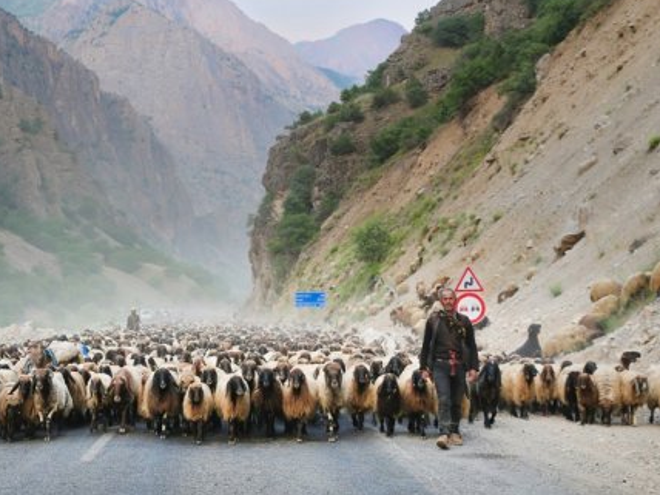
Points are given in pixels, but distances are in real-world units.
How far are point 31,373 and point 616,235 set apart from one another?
18.6m

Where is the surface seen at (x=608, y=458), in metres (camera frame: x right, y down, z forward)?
(3.25, 2.47, 11.53)

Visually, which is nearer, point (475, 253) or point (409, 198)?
point (475, 253)

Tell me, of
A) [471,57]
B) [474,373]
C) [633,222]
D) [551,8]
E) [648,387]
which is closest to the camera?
[474,373]

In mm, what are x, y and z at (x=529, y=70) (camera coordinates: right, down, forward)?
(10342, -9247, 49749)

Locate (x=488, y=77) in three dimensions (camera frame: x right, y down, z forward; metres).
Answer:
(9.27, -10.02, 56.15)

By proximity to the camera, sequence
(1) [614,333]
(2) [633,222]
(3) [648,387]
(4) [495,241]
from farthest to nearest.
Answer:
(4) [495,241], (2) [633,222], (1) [614,333], (3) [648,387]

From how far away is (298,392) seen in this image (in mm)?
13521

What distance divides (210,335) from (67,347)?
1380 centimetres

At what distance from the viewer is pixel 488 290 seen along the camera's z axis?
112 feet

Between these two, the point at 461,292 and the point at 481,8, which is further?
the point at 481,8

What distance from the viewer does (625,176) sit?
3066cm

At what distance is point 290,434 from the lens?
1380 centimetres

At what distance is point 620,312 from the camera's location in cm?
2212

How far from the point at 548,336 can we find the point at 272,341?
8924 millimetres

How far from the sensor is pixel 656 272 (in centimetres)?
2016

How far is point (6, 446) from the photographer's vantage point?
12.4m

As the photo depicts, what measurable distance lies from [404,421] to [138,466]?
251 inches

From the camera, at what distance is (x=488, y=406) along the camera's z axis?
1554 centimetres

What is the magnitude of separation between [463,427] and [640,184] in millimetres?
16889

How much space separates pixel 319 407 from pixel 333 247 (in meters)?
48.7

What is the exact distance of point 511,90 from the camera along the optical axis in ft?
164

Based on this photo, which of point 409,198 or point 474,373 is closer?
point 474,373
